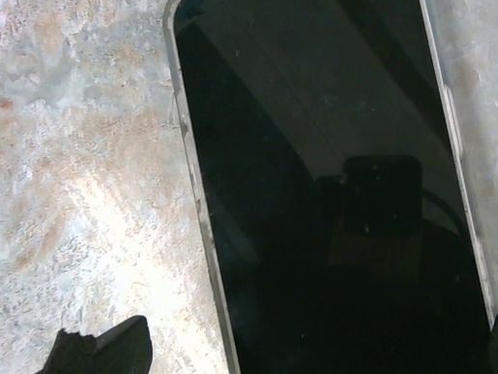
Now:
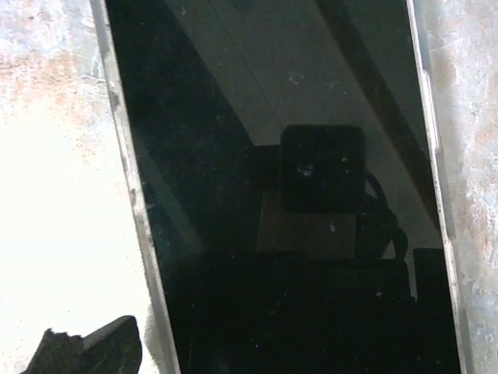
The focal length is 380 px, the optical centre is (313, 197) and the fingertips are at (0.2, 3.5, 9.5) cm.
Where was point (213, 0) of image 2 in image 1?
[260, 42]
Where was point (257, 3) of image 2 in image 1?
[301, 40]
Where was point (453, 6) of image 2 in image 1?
[468, 18]
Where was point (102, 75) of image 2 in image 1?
[175, 121]
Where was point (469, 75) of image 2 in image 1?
[492, 76]
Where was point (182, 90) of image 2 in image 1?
[237, 118]
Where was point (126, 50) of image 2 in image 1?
[193, 89]
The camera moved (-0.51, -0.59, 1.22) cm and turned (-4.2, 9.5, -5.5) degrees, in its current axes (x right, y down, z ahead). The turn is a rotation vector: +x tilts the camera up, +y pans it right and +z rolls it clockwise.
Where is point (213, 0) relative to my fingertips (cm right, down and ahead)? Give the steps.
In image 1: (260, 42)
Lens distortion: small
With the camera's turn undone = (260, 42) rotated by (4.2, -9.5, 5.5) degrees = (209, -6)
Disparity in y = -6 - 0 = -6 px, too small to triangulate
Depth by eye: about 9.4 cm
Right of the camera = (x - centre x) * depth / focal length = (213 - 313) * 9.4 / 380 = -2.5 cm
Down from the camera = (y - centre y) * depth / focal length = (0 - 197) * 9.4 / 380 = -4.9 cm
From the fingertips = (right, down, depth) - fingertips = (-2.5, -4.9, 9.4) - (0.2, 3.5, 9.5) = (-2.7, -8.4, -0.1) cm
Would the fingertips close on that exact spot? no
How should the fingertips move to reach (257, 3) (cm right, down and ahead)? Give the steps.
In image 1: (301, 40)
Lens distortion: small
With the camera's turn undone = (301, 40) rotated by (4.2, -9.5, 5.5) degrees = (253, 0)
Disparity in x = 253 - 257 = -4 px, too small to triangulate
Depth by eye: about 9.4 cm
Right of the camera = (x - centre x) * depth / focal length = (257 - 313) * 9.4 / 380 = -1.4 cm
Down from the camera = (y - centre y) * depth / focal length = (3 - 197) * 9.4 / 380 = -4.8 cm
From the fingertips = (right, down, depth) - fingertips = (-1.4, -4.8, 9.4) - (0.2, 3.5, 9.5) = (-1.6, -8.3, -0.1) cm
Would the fingertips close on that exact spot? no
